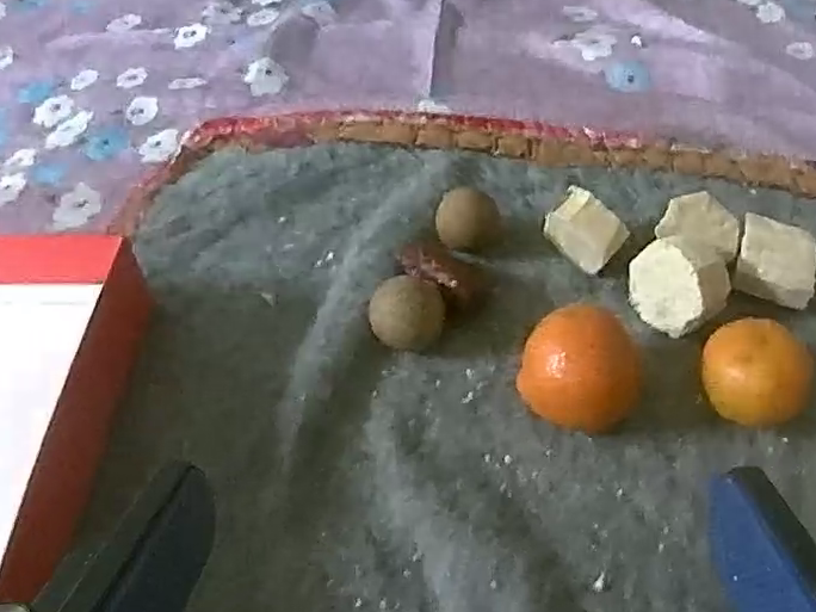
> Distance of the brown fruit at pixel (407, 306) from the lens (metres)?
~0.212 m
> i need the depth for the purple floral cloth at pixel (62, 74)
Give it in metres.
~0.345 m
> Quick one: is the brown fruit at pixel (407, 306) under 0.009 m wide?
no
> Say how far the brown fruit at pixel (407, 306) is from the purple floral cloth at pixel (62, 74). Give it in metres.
~0.270 m
